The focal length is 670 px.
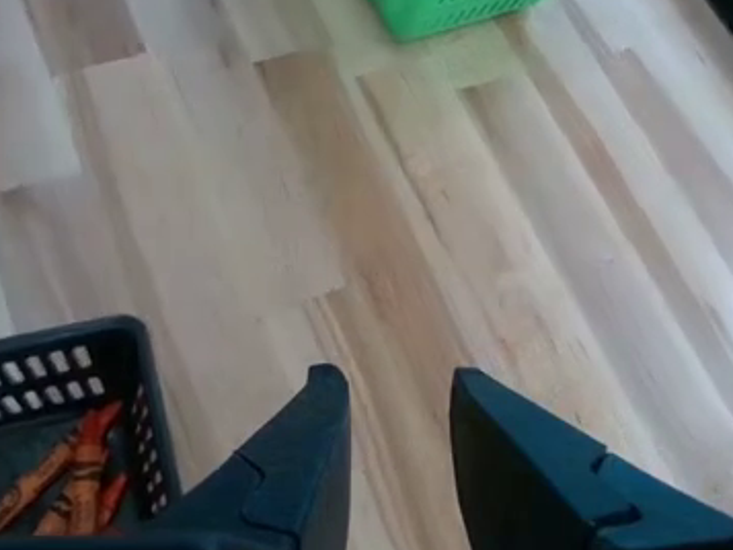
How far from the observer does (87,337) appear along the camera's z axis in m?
0.20

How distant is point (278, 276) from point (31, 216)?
0.10m

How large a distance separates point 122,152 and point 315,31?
114 mm

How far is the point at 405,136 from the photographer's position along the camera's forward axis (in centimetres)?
31.8

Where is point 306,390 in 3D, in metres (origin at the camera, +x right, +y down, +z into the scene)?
(-0.008, 0.016, 0.093)

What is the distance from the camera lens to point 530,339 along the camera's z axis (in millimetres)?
293

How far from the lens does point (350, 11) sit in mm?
338

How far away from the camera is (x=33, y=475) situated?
221mm

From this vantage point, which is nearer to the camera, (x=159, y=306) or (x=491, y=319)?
(x=159, y=306)

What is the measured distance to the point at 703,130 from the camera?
36.1cm

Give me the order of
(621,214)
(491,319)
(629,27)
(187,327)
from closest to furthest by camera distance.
(187,327), (491,319), (621,214), (629,27)

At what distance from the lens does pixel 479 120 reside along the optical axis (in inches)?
13.02

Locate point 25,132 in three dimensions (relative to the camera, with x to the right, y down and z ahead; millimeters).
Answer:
(-144, -60, 277)

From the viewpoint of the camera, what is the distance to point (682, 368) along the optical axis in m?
0.30

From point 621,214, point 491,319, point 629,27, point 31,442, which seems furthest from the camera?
point 629,27

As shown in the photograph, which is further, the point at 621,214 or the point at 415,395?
the point at 621,214

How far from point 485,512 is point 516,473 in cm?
1.4

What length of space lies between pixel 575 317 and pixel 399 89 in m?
0.14

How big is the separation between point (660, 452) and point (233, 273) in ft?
0.65

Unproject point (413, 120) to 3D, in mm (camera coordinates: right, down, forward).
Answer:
(22, -75, 322)

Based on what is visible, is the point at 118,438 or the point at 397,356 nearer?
the point at 118,438

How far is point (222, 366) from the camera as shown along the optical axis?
0.26 meters

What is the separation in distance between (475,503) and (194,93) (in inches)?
10.12
